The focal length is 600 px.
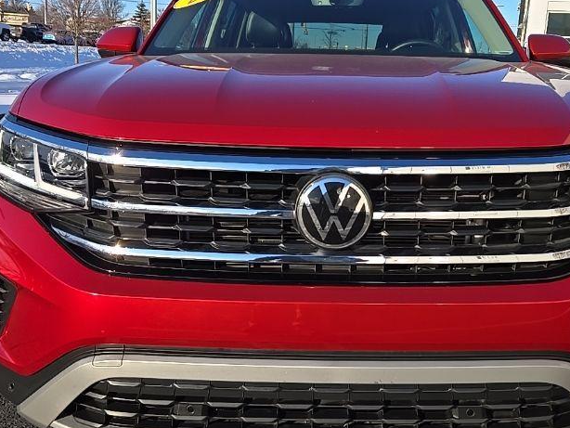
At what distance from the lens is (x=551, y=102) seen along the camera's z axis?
5.49ft

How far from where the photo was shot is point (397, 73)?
6.57 feet

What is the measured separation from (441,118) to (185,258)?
769 millimetres

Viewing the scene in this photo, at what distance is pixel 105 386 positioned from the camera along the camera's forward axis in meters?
1.63

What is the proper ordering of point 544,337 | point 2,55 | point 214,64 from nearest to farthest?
1. point 544,337
2. point 214,64
3. point 2,55

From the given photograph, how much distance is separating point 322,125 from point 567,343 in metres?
0.84

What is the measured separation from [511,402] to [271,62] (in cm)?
139

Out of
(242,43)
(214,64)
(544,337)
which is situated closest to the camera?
(544,337)

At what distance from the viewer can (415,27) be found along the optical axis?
296 cm

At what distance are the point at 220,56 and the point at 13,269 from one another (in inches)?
46.1

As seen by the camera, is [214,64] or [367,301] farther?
[214,64]

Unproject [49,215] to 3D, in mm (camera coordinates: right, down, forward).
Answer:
(-641, 3, 1720)

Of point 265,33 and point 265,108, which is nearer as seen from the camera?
point 265,108

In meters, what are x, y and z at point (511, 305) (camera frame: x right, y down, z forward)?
(0.57, 0.23, 1.48)

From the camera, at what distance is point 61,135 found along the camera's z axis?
67.4 inches

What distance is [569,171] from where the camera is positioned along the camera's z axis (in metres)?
1.55

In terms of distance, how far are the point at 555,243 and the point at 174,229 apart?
1018mm

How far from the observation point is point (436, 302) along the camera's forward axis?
1.50 metres

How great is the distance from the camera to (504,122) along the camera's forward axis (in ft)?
5.11

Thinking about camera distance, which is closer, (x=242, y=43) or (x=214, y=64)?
(x=214, y=64)

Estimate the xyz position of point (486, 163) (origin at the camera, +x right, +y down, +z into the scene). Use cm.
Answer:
(52, -13, 152)

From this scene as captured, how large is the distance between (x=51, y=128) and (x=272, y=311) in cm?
82

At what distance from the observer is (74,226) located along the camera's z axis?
1688 millimetres
